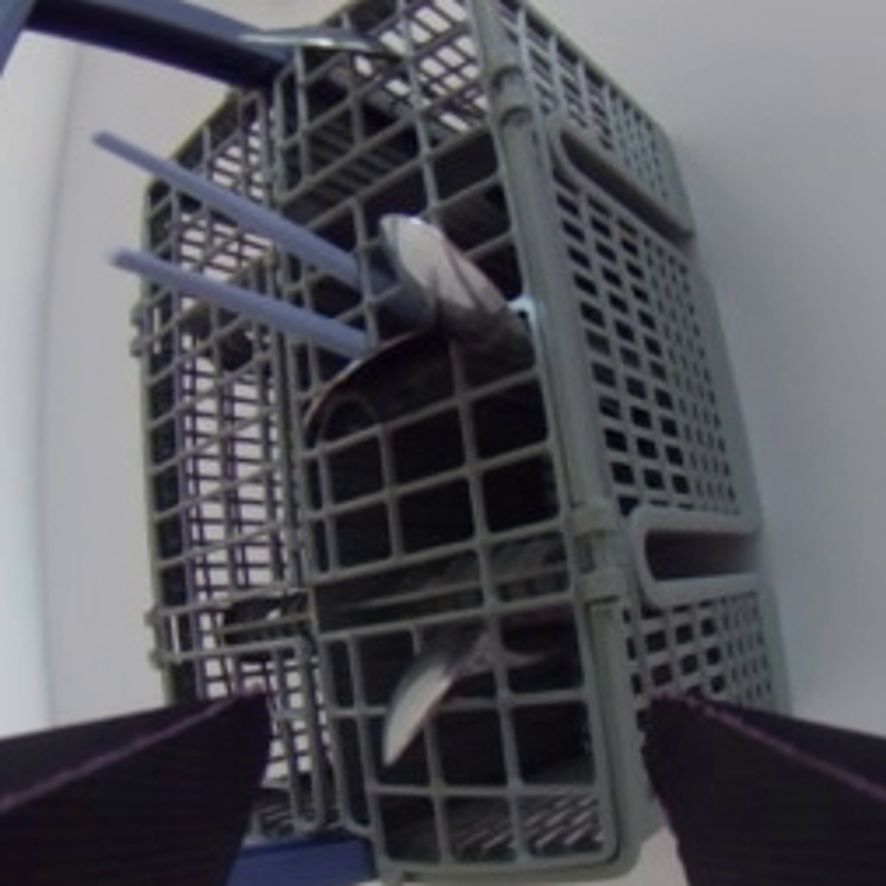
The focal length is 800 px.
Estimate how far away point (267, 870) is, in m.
0.145
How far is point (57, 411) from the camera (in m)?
0.558
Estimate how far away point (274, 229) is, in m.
0.158
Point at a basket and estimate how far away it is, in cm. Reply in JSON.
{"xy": [572, 457], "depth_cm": 14.0}
